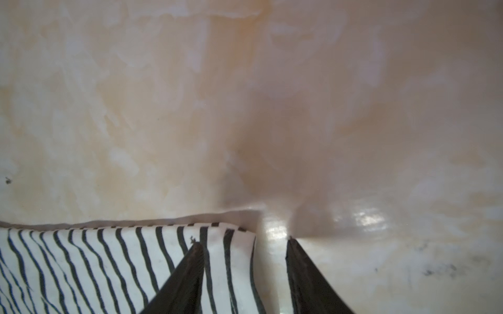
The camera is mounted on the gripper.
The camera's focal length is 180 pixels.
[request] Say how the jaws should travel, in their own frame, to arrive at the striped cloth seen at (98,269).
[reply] Should be 5.1 in to the left, 2.9 in down and 1.4 in forward.
